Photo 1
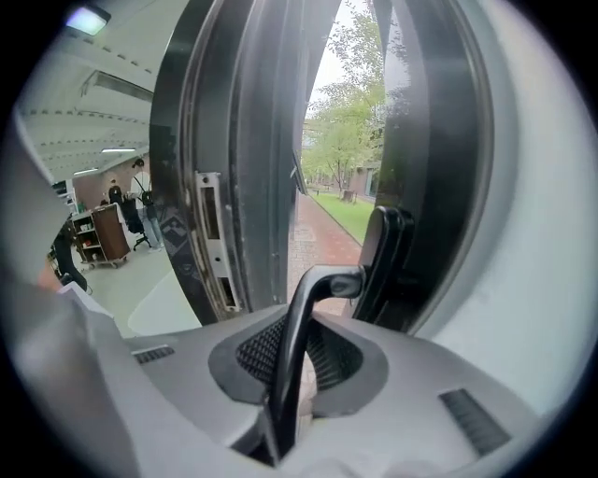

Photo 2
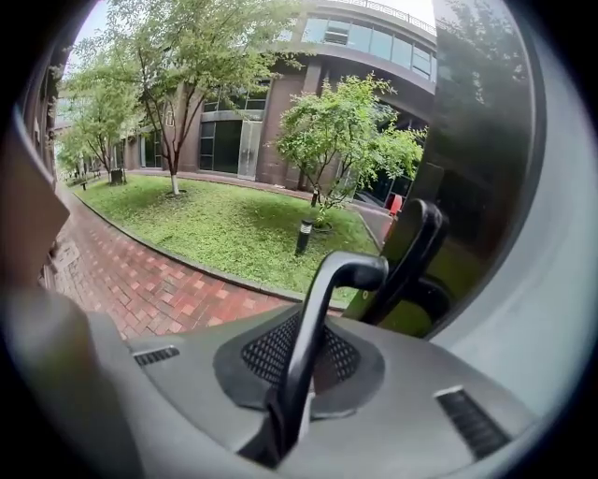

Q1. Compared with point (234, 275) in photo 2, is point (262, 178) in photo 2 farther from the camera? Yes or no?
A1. yes

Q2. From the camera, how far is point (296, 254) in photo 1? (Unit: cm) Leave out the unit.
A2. 240

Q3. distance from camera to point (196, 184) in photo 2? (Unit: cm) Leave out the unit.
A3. 402

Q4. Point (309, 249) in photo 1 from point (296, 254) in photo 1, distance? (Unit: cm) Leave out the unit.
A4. 30

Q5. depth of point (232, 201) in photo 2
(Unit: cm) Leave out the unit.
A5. 322

